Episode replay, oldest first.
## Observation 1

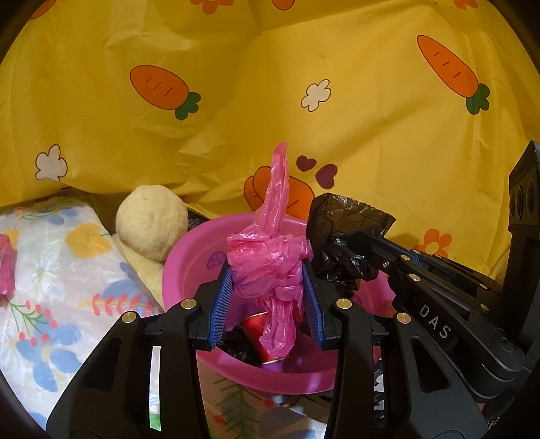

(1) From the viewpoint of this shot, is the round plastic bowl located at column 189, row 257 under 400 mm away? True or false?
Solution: true
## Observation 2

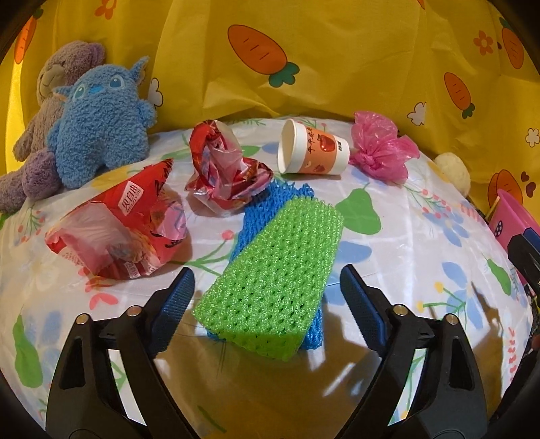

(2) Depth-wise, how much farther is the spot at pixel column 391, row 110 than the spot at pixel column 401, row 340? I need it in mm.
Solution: 277
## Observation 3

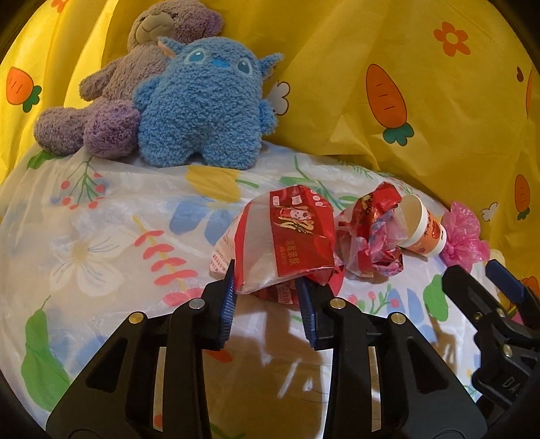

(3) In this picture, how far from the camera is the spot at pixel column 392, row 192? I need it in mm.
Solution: 149
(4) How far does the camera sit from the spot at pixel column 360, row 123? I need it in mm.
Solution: 324
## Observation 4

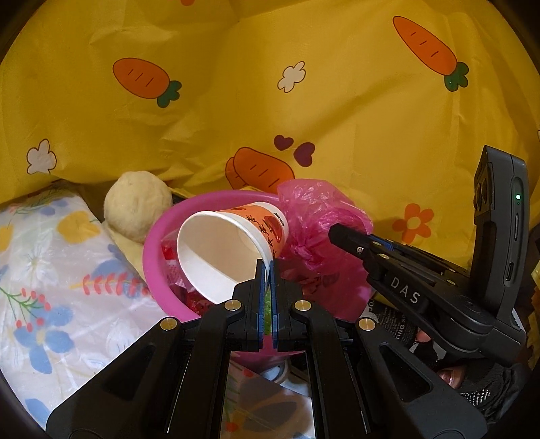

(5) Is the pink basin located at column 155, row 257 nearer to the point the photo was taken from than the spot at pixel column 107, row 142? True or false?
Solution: true
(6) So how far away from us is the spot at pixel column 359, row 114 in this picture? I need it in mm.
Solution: 299
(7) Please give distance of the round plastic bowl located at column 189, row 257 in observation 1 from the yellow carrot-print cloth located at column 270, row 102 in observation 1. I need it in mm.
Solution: 335
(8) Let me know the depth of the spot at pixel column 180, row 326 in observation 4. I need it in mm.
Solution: 65
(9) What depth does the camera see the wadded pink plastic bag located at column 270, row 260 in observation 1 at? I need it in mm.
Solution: 102
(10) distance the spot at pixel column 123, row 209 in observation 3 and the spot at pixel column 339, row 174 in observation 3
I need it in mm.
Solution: 300
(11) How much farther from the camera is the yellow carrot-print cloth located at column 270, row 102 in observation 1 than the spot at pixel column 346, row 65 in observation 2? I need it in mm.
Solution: 89
